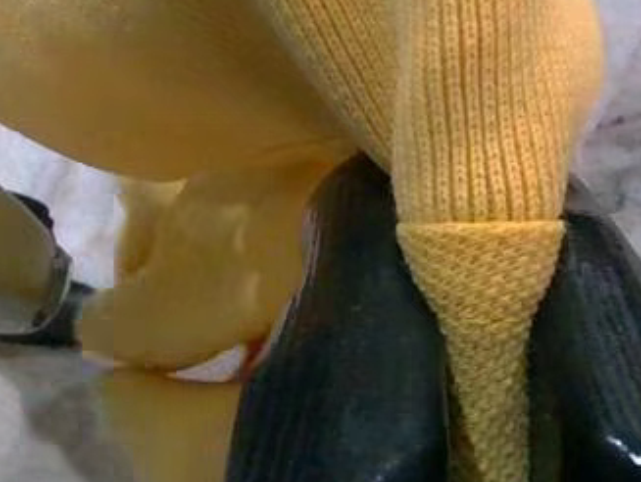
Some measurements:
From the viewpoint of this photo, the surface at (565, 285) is 0.062 m away.
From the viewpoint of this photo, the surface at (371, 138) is 0.074 m away.
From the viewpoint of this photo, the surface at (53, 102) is 0.126 m away.
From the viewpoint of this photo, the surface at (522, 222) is 0.063 m away.
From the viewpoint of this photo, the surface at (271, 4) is 0.078 m away.
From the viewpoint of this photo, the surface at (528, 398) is 0.064 m away.
